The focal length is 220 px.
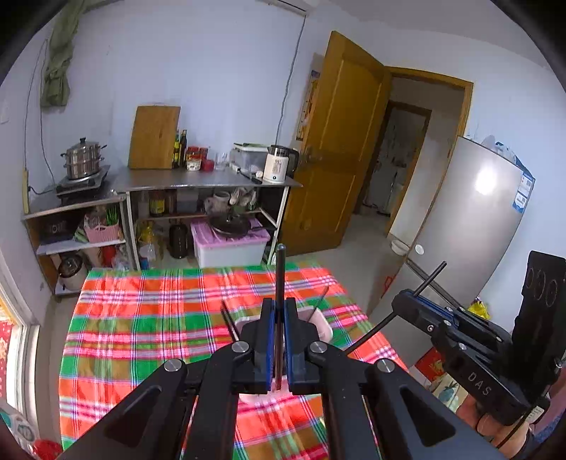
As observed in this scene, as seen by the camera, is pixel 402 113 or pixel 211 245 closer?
pixel 211 245

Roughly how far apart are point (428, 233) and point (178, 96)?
176.7 cm

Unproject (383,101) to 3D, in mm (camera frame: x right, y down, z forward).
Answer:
(932, -1330, 1479)

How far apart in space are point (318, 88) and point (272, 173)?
2.315 ft

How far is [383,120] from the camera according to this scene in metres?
2.672

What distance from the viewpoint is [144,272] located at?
51.4 centimetres

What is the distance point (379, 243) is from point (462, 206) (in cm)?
201.3

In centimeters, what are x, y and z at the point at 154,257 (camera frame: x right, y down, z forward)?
(-91.6, 7.3, 139.8)

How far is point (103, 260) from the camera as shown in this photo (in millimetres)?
1151

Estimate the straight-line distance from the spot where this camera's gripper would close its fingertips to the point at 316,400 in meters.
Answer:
0.337

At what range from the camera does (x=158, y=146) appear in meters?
1.168

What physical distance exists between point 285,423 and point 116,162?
1671 mm

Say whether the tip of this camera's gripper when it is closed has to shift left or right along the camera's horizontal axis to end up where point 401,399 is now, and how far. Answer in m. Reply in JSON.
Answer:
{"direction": "right", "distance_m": 0.039}

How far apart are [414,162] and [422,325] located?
3.088 m

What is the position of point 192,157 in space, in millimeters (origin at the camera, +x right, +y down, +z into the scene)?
(-599, -613, 1314)

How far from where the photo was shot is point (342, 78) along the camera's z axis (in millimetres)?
1200

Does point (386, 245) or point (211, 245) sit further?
point (386, 245)

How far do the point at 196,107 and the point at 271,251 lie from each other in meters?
1.228

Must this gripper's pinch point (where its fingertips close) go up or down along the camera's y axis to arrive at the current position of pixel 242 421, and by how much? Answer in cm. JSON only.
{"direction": "down", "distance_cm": 26.0}

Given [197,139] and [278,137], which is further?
[278,137]

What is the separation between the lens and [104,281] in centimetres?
43.7

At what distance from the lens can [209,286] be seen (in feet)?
1.766

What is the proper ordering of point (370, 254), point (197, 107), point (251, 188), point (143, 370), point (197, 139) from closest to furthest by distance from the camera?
point (143, 370) → point (197, 107) → point (197, 139) → point (251, 188) → point (370, 254)

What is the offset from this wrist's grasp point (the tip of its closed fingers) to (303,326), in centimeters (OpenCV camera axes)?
(1.1, 0.1, -3.7)

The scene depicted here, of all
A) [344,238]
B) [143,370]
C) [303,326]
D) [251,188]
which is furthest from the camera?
[344,238]

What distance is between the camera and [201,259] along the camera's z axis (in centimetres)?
139.6

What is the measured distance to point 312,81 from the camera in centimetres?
144.1
